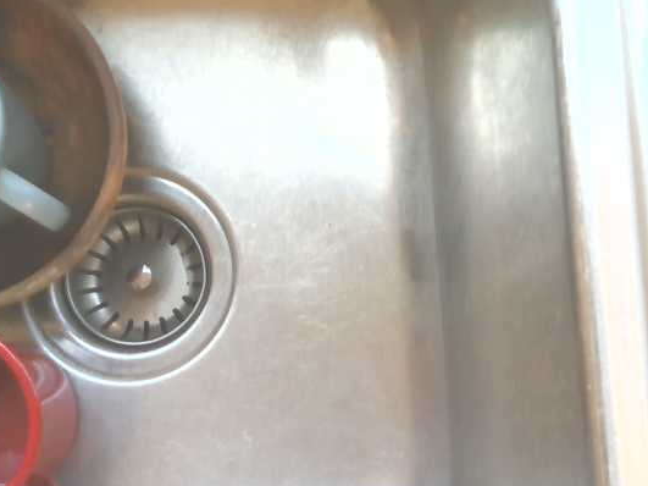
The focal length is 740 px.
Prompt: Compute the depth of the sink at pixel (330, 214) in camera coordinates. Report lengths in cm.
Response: 39.1

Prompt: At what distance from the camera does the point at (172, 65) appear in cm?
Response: 39.6

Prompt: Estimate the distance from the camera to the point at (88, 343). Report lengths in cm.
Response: 38.4

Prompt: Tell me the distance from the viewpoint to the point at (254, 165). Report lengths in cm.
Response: 39.2

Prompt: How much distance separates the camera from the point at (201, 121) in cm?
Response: 39.4

